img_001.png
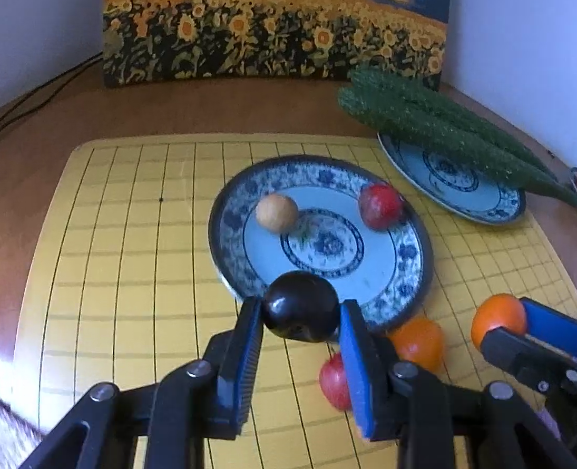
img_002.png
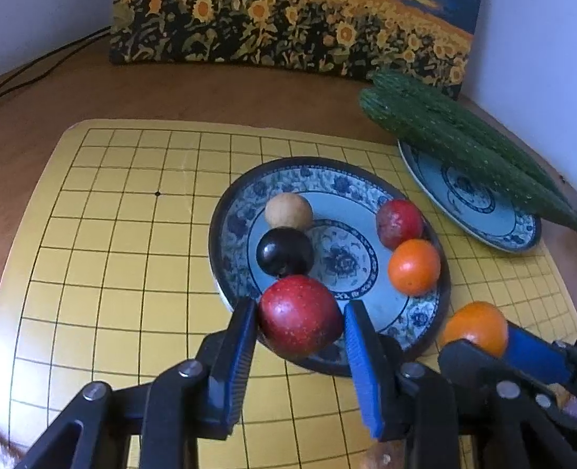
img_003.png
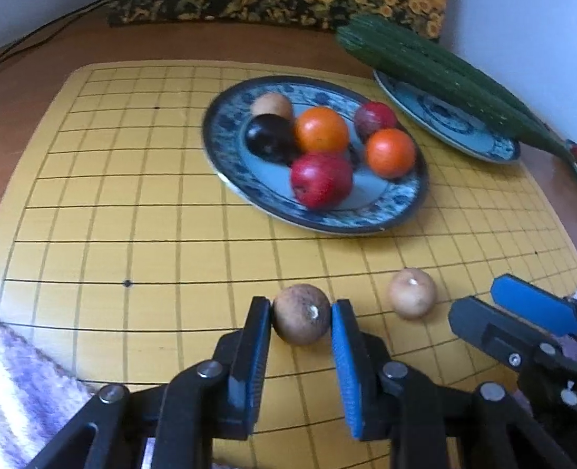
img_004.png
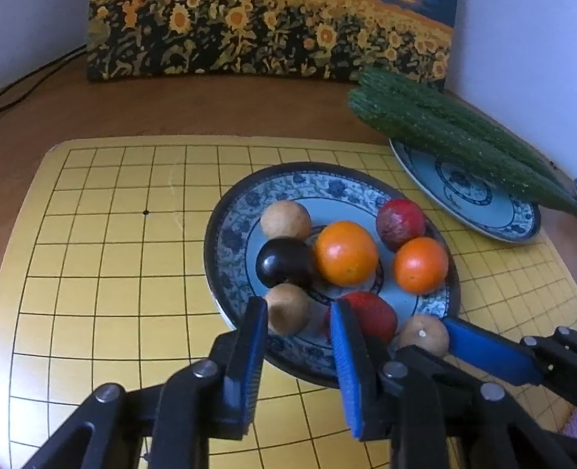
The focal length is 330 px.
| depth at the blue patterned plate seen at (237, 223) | 178 millimeters. |
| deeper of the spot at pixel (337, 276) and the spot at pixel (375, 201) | The spot at pixel (375, 201). |
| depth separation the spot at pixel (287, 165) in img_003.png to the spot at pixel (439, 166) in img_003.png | 47 millimeters. |
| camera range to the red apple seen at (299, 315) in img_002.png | 109 millimeters. |
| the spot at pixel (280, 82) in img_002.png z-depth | 324 millimeters. |
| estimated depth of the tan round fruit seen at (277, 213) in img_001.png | 196 millimeters. |
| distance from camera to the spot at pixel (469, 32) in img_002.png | 359 millimeters. |
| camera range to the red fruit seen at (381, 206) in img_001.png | 206 millimeters. |
